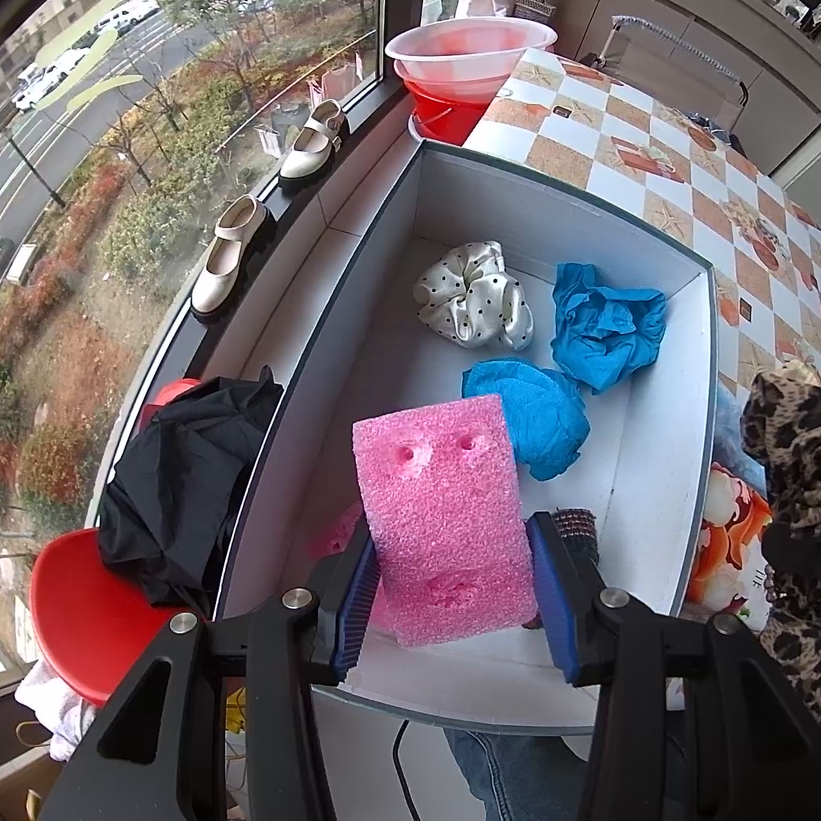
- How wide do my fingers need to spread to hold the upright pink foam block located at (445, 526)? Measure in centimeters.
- 4.2 cm or so.
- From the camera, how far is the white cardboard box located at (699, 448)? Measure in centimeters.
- That's 18.3 cm.
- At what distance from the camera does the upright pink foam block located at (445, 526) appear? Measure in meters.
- Somewhere near 0.105 m.
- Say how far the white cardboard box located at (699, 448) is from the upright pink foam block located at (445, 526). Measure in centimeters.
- roughly 15.6 cm
